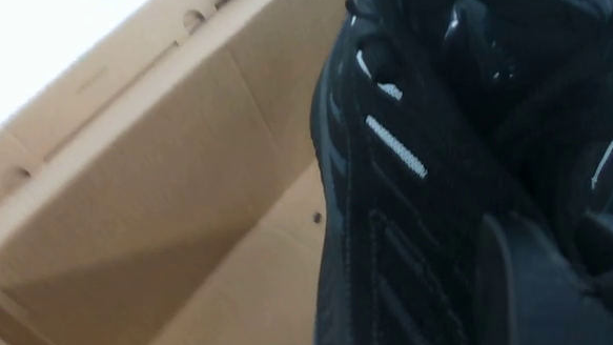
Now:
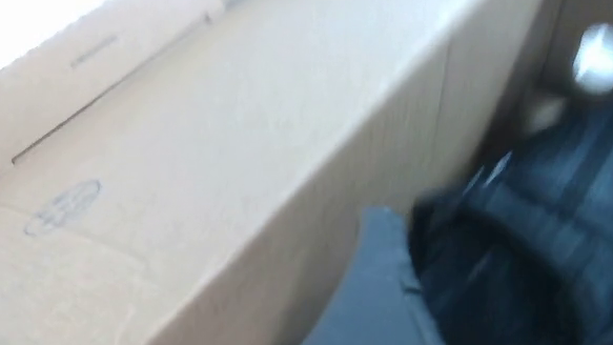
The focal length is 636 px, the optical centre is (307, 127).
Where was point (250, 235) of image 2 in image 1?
[73, 178]
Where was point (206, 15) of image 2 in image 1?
[174, 41]
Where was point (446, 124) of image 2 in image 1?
[274, 103]
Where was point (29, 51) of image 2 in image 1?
[48, 85]
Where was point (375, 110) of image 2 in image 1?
[165, 102]
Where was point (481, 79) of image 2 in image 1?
[305, 68]
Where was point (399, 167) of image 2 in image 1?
[224, 135]
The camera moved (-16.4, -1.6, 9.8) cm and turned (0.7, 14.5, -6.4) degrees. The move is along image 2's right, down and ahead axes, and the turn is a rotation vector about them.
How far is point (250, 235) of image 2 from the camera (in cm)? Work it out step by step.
In image 1: (73, 178)
Lens distortion: small
With the camera's turn undone = (73, 178) rotated by (-0.7, -14.5, 6.4) degrees = (-139, 154)
Disparity in x = -139 - 250 = -389 px
Pixels from centre = -139 - 307 = -446 px
Depth = (focal length × move right - pixels from centre × move ahead) / disparity = (636 × (-16.4) - (-446) × 9.8) / (-389) = (-10430.4 - (-4370.8)) / (-389) = -6059.6 / (-389) = 15.6 cm
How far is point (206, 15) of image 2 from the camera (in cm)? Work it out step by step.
In image 1: (174, 41)
Lens distortion: small
With the camera's turn undone = (174, 41) rotated by (-0.7, -14.5, 6.4) degrees = (5, 17)
Disparity in x = 5 - 206 = -201 px
Pixels from centre = 5 - 307 = -302 px
Depth = (focal length × move right - pixels from centre × move ahead) / disparity = (636 × (-16.4) - (-302) × 9.8) / (-201) = (-10430.4 - (-2959.6)) / (-201) = -7470.8 / (-201) = 37.2 cm
